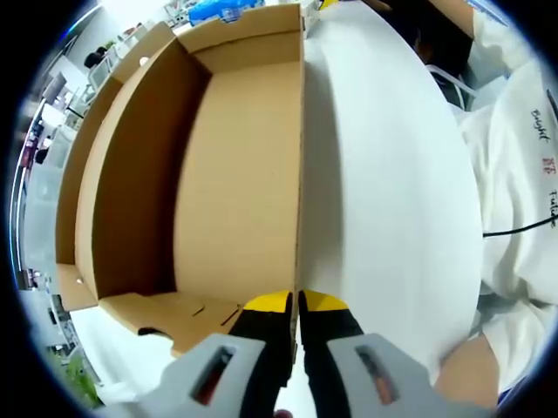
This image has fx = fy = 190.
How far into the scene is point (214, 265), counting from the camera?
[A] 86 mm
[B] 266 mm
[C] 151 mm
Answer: C
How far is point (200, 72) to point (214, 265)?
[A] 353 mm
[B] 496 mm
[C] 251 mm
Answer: C
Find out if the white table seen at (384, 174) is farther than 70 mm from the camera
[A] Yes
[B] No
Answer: A
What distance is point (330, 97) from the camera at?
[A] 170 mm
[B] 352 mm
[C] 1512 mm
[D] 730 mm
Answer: A
